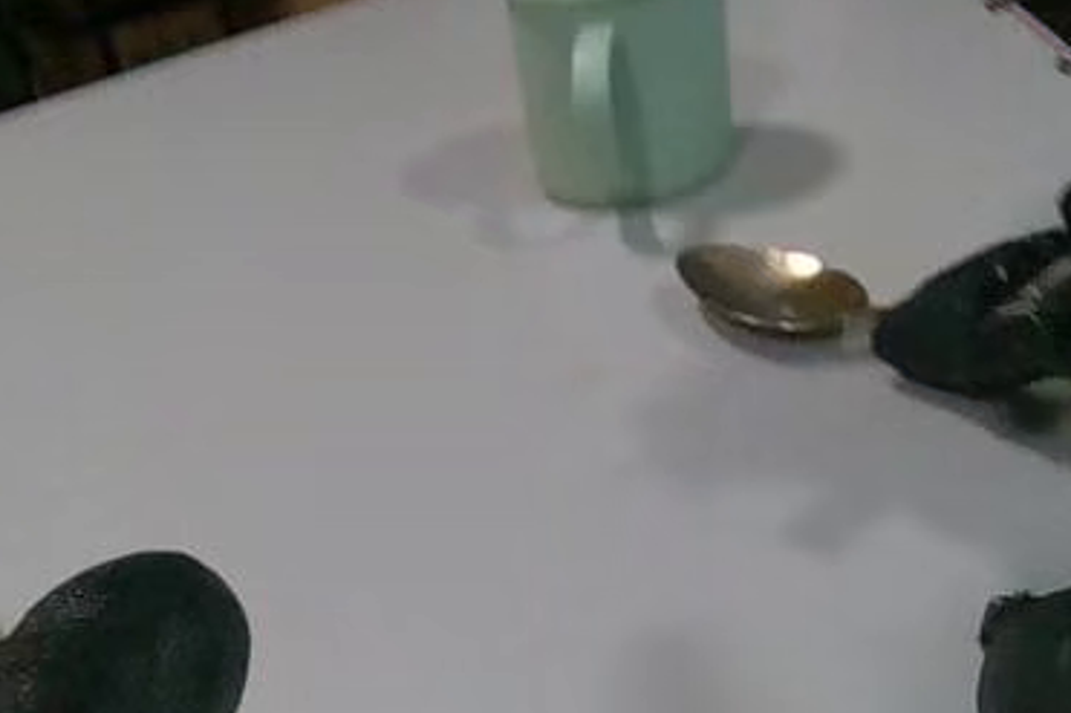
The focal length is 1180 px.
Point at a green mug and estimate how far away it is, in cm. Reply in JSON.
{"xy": [622, 64], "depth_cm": 39.2}
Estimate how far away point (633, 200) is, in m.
0.419
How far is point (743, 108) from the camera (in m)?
0.464
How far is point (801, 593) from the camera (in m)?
0.256
